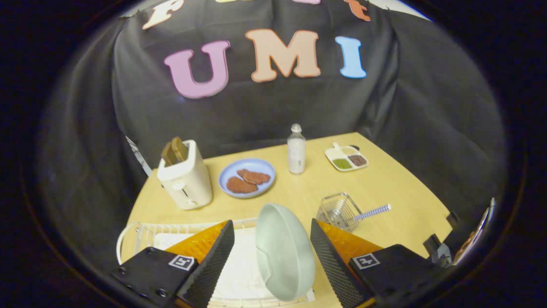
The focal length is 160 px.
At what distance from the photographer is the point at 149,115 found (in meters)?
0.590

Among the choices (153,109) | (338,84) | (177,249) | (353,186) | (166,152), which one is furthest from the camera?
(338,84)

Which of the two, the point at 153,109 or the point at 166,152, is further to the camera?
the point at 153,109

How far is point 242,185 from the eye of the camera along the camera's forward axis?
0.529 metres

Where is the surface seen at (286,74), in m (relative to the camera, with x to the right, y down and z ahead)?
(0.060, -0.434, 0.663)

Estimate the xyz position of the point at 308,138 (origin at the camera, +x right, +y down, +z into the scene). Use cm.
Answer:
(20.4, -10.4, 91.1)

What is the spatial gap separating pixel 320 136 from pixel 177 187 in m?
0.802

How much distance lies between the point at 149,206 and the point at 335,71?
1135 millimetres

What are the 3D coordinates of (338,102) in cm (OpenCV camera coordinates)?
(36.0, -33.5, 80.2)

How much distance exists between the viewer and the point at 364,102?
824mm

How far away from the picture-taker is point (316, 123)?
858 millimetres

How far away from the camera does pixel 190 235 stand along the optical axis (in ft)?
1.201

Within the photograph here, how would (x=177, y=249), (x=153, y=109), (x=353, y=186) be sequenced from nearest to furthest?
(x=177, y=249) → (x=353, y=186) → (x=153, y=109)

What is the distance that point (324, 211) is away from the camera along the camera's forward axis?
1.083ft

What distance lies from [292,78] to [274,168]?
1.610 feet

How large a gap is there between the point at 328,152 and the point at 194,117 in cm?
65.9

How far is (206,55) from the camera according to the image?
523 millimetres

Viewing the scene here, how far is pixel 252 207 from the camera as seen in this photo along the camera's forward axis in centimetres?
46.6

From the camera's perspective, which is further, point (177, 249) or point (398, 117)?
point (398, 117)

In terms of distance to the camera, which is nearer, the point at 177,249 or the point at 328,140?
the point at 177,249

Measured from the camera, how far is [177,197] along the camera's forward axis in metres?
0.398

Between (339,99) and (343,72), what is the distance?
0.186 m

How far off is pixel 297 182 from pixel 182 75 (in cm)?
72.3
